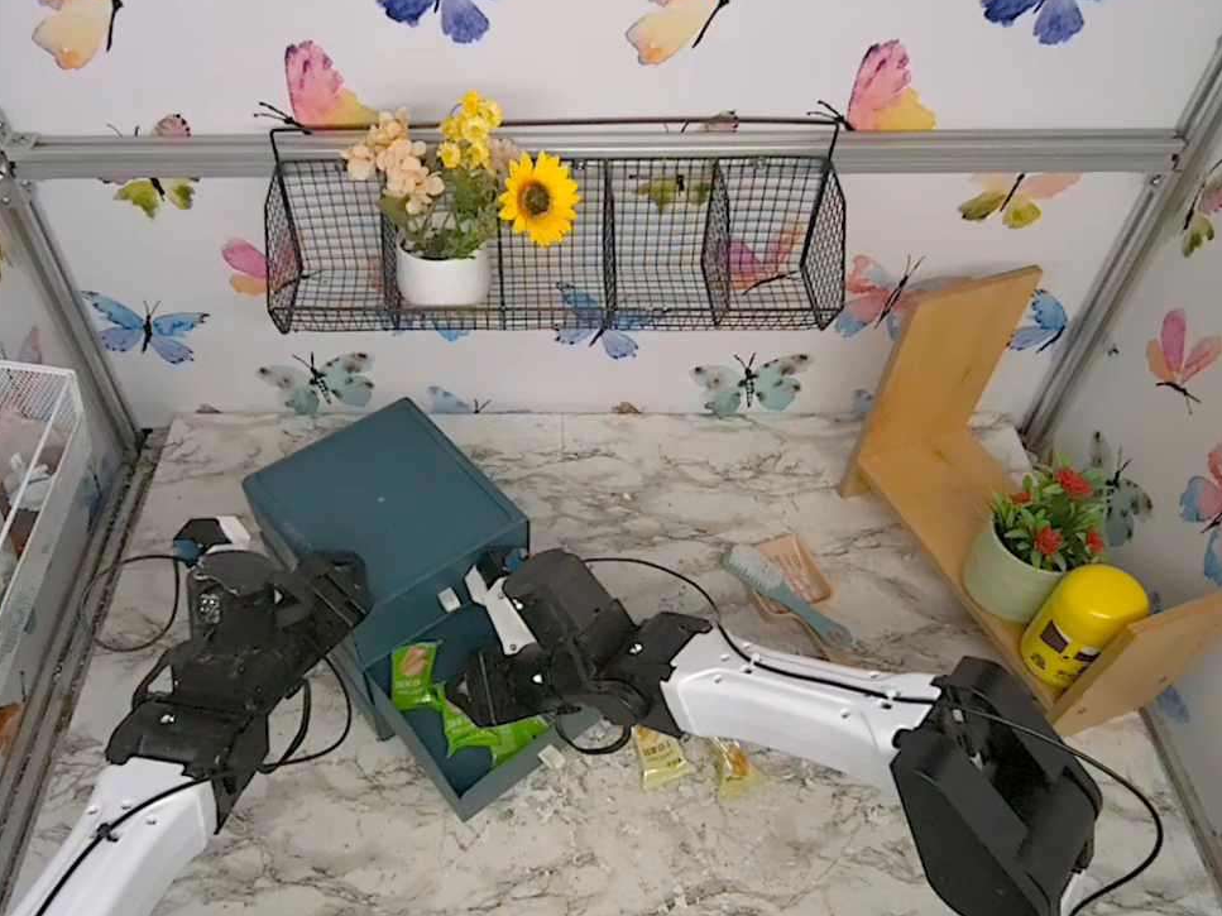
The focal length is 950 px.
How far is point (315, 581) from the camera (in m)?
0.732
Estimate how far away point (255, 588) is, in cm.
62.0
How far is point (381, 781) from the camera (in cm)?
93.5
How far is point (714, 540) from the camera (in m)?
1.123
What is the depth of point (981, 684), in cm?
52.6
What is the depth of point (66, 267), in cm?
106.7
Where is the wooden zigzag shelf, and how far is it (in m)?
(916, 452), 1.102 m
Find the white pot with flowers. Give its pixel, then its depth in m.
(460, 277), 0.942 m
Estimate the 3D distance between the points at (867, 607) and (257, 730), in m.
0.716
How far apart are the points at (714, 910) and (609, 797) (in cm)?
13.8
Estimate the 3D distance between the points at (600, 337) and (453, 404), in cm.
21.8
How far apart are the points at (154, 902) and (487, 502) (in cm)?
44.6
